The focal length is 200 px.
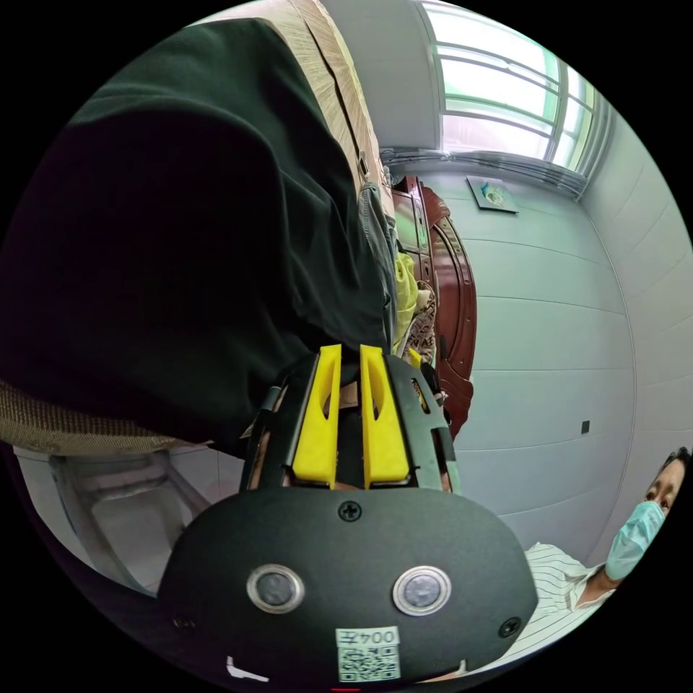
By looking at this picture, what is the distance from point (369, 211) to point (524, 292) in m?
2.23

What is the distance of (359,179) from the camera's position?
0.70 meters

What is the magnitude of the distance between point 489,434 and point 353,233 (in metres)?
2.23

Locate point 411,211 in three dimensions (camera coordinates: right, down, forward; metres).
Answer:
(0.698, -1.581, 1.908)

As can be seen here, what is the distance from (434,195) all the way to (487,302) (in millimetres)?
1606

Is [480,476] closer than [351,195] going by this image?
No

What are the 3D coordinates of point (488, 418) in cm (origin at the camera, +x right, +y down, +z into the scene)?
(142.2, 66.3, 173.4)

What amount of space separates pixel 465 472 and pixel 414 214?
9.365 feet

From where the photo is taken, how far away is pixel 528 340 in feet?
5.55

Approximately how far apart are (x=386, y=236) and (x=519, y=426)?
224.5cm

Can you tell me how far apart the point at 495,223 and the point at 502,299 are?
3.743ft

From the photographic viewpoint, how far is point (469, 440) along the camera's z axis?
1.76 metres

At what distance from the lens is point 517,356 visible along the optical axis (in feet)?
5.62

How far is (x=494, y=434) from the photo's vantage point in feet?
5.54

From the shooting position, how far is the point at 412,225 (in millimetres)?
1865

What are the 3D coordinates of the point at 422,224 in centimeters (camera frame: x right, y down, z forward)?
(81.3, -142.0, 190.4)

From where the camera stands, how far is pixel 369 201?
2.170ft

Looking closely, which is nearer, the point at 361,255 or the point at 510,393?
the point at 361,255

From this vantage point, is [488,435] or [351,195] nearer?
[351,195]

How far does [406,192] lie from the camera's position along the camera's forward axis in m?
2.00

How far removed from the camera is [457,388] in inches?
64.67
